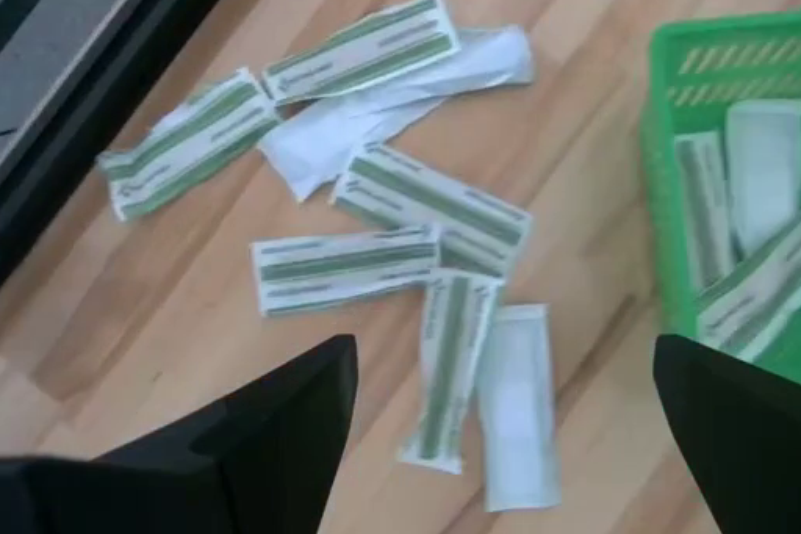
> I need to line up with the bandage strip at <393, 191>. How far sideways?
Roughly 4.3 centimeters to the left for the bandage strip at <393, 191>.
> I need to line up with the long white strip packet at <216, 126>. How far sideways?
Roughly 12.5 centimeters to the left for the long white strip packet at <216, 126>.
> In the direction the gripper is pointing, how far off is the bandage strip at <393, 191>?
Around 13.1 centimeters to go.
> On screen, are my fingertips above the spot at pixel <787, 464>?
Yes.
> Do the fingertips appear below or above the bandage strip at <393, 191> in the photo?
In the photo, the fingertips are below the bandage strip at <393, 191>.
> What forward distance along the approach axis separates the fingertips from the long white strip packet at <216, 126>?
14.2 centimeters along the approach axis.
